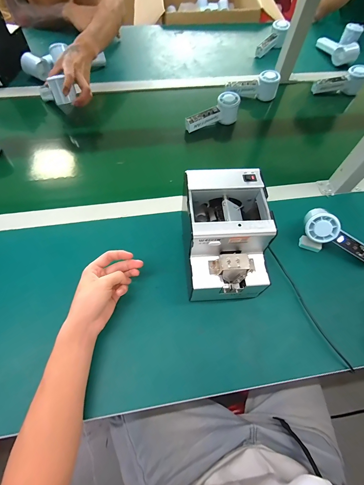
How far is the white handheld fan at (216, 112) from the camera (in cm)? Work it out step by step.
Endpoints: (188, 133), (240, 97)
True size ≈ 16.8 cm
Size in pixels = √((240 − 188)² + (133 − 97)²) = 63 px
Focal length ≈ 250 px
Depth = focal length × true size / size in pixels = 250 × 16.8 / 63 = 66.7 cm
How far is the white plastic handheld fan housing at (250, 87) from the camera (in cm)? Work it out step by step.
Endpoints: (226, 90), (279, 73)
True size ≈ 15.8 cm
Size in pixels = √((279 − 226)² + (90 − 73)²) = 56 px
Depth = focal length × true size / size in pixels = 250 × 15.8 / 56 = 70.5 cm
